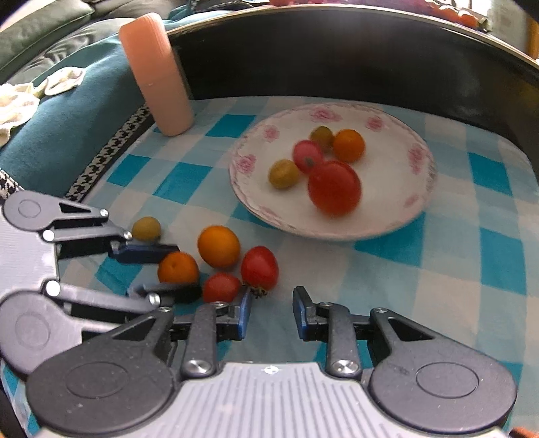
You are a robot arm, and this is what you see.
Input: For my depth test, please say which of the smaller red tomato near (307, 154) and the large red tomato near (334, 186) is the farther object.
Output: The smaller red tomato.
Input: Would you mind estimating how wide the large red tomato near (334, 186) is? Roughly is fine.
Output: Approximately 4 centimetres.
Input: What distance is the oval red cherry tomato near (259, 265) from the camera at? Roughly is fine.
Output: Approximately 16 centimetres.
